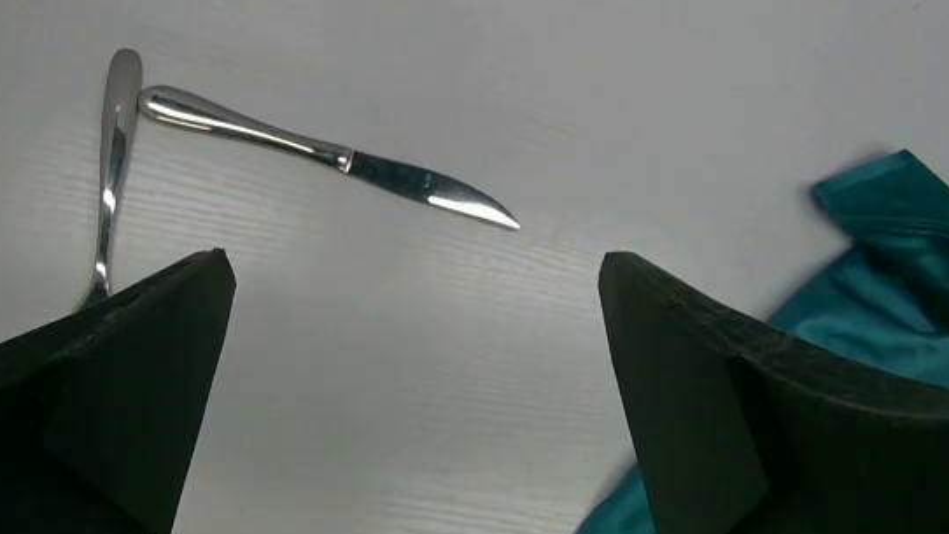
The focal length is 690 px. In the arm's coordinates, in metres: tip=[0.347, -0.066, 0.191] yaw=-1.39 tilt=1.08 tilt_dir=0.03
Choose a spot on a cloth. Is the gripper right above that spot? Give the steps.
Cloth: at (897, 305)
Spot straight below the gripper: (327, 289)
Offset right in the picture ≈ 0.315 m
Offset up in the picture ≈ -0.010 m
Picture right, in the arm's axes = (cos(yaw), sin(yaw)) = (cos(-1.39), sin(-1.39)) = (0.180, -0.984)
Picture up, in the arm's axes = (-sin(yaw), cos(yaw)) = (0.984, 0.180)
Move = offset right * picture right + offset up * picture up = 0.315 * (0.180, -0.984) + (-0.010) * (0.984, 0.180) = (0.047, -0.312) m
New position = tip + move = (0.347, -0.066) + (0.047, -0.312) = (0.394, -0.378) m
Length of the move = sqrt(0.047^2 + (-0.312)^2) = 0.316 m
Lined up (within 0.02 m)? 0.316 >= 0.02, so no
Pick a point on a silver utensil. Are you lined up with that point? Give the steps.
Silver utensil: at (165, 104)
Spot straight below the gripper: (327, 289)
Offset right in the picture ≈ -0.076 m
Offset up in the picture ≈ 0.083 m
Picture right, in the arm's axes = (cos(yaw), sin(yaw)) = (cos(-1.39), sin(-1.39)) = (0.180, -0.984)
Picture up, in the arm's axes = (-sin(yaw), cos(yaw)) = (0.984, 0.180)
Move = offset right * picture right + offset up * picture up = -0.076 * (0.180, -0.984) + 0.083 * (0.984, 0.180) = (0.068, 0.090) m
New position = tip + move = (0.347, -0.066) + (0.068, 0.090) = (0.415, 0.024) m
Length of the move = sqrt(0.068^2 + 0.090^2) = 0.113 m
Lined up (within 0.02 m)? 0.113 >= 0.02, so no
